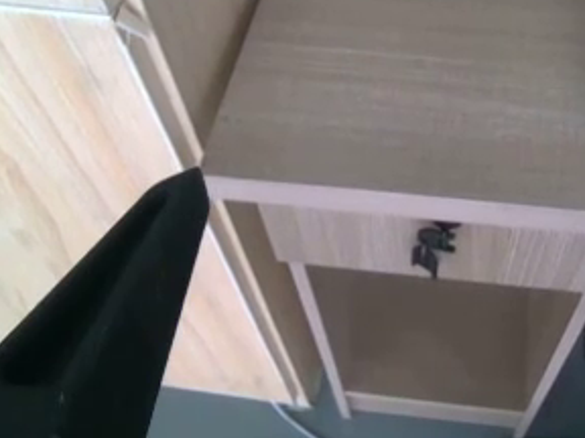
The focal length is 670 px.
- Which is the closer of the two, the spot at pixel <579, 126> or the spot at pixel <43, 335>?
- the spot at pixel <43, 335>
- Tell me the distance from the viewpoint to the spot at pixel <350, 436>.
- roughly 1083 mm
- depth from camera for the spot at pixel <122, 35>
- roughly 430 mm
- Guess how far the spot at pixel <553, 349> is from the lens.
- roughly 729 mm
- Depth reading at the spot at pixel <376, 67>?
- roughly 517 mm
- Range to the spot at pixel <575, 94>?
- roughly 479 mm
